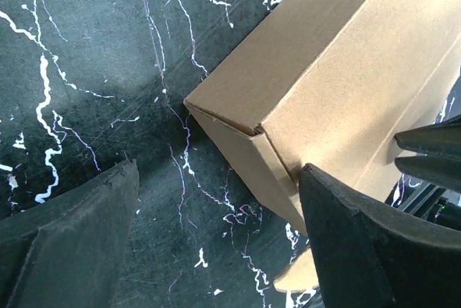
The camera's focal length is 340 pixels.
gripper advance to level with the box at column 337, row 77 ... 2.9 cm
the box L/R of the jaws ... right
